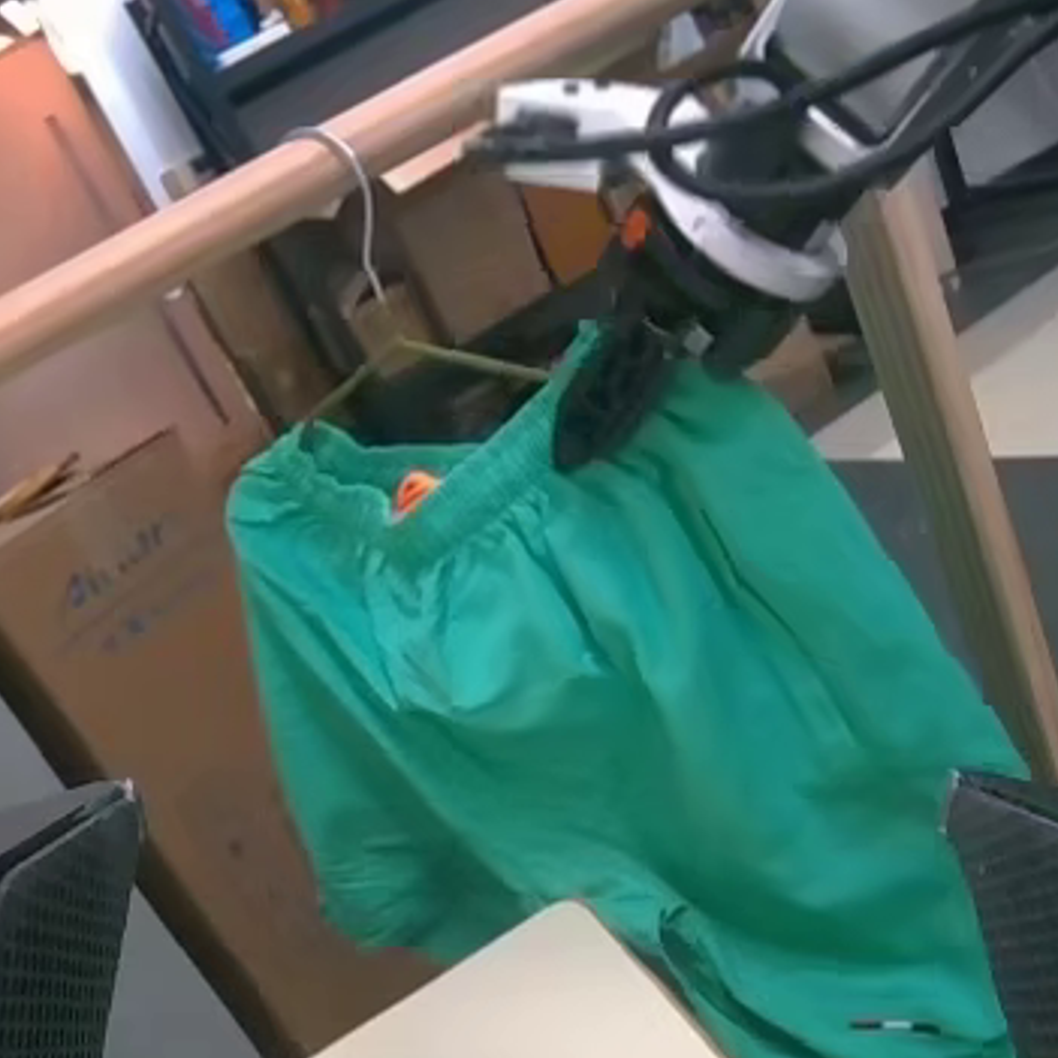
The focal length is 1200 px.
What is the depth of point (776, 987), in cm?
53.2
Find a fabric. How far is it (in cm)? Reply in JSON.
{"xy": [643, 688], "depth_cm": 49.6}
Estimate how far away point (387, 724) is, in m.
0.551
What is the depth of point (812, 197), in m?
0.335
